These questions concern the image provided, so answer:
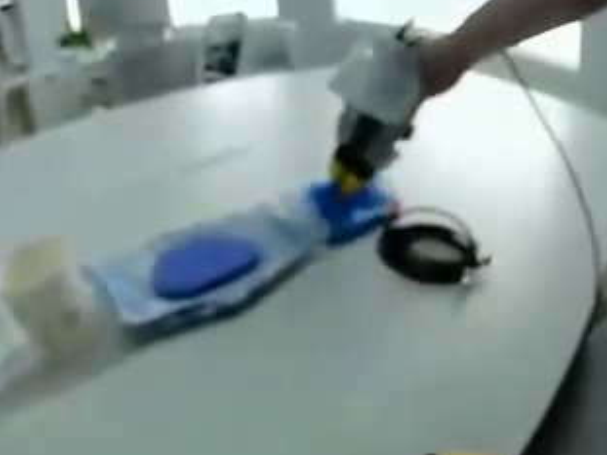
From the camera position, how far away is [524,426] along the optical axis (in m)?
0.249

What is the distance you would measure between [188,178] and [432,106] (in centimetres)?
75.0

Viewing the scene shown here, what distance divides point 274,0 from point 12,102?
2178 mm

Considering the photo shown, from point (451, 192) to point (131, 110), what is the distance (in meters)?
0.855

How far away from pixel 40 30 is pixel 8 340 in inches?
209.05

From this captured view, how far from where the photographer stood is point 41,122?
2.600 m

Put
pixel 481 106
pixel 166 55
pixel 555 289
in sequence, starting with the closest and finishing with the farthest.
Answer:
1. pixel 555 289
2. pixel 481 106
3. pixel 166 55

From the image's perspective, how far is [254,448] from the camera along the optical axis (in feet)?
0.764

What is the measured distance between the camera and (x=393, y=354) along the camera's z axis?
1.017ft

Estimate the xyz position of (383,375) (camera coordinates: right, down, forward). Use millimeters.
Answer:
(63, 106, 290)

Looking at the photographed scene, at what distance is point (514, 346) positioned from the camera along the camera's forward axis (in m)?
0.318

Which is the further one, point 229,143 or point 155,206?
point 229,143

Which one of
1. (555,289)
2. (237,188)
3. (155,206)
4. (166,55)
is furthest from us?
(166,55)

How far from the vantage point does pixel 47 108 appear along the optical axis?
260.2cm

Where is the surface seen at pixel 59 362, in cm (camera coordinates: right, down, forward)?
(-19.3, 10.6, 27.8)

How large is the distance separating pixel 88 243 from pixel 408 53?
39.9 cm

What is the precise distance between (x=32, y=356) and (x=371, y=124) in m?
0.390

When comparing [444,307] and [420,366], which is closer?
[420,366]

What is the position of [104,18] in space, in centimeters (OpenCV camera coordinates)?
(-252.1, -302.8, 477.3)

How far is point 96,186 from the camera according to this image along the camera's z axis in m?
0.586

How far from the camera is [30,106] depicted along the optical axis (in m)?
2.497

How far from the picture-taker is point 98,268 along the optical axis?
366mm

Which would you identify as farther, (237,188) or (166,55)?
(166,55)
